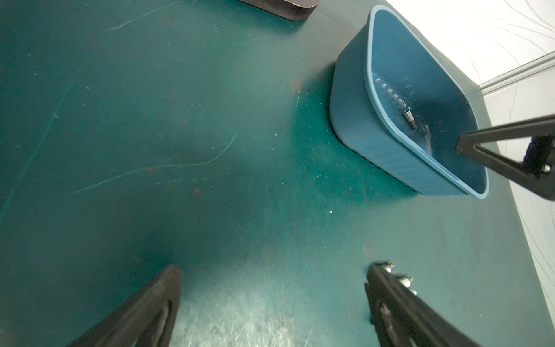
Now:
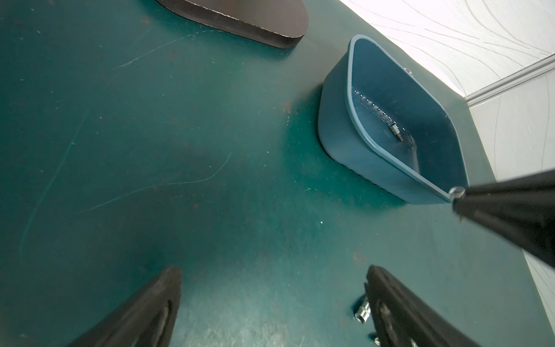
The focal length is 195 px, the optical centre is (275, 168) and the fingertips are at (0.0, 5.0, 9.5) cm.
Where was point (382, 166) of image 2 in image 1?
[398, 153]
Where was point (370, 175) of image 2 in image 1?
[383, 162]
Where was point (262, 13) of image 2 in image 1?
out of view
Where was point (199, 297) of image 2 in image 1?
[201, 290]
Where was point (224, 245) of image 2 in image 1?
[228, 234]
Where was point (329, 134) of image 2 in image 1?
[342, 117]
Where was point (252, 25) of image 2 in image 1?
out of view
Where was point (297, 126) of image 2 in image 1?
[307, 107]
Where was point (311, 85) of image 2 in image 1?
[322, 63]
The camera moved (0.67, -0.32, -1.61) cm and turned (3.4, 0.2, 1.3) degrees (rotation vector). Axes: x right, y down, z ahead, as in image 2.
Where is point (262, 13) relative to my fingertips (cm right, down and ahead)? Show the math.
In image 1: out of view, so can't triangulate
Estimated depth ≈ 23.3 cm
Right of the camera ≈ -1.5 cm
Down from the camera ≈ -17.4 cm
Offset = (right, down, depth) − fingertips = (-1.5, -17.4, 23.3) − (0.0, 5.0, 9.5) = (-1.5, -22.4, 13.8) cm
Would closing now pinch that exact spot? no
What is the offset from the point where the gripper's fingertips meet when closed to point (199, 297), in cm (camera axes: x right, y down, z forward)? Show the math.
In image 1: (201, 290)
Lens distortion: small
Corrected for the turn = (201, 290) rotated by (-3.4, -0.2, -1.3) degrees = (200, 309)
Parallax in y = 309 − 297 = 12 px
Pixels from centre = 309 − 168 = 141 px
Depth = (focal length × move down − pixels from centre × move ahead) ÷ parallax = (195 × (-0.32) − 141 × (-1.61)) ÷ 12 = (-62.4 − (-227.01)) ÷ 12 = 164.61 ÷ 12 = 13.7 cm
Right of the camera ≈ -5.4 cm
Down from the camera ≈ 8.4 cm
Offset = (right, down, depth) − fingertips = (-5.4, 8.4, 13.7) − (0.0, 5.0, 9.5) = (-5.4, 3.4, 4.2) cm
Would closing now pinch that exact spot? no
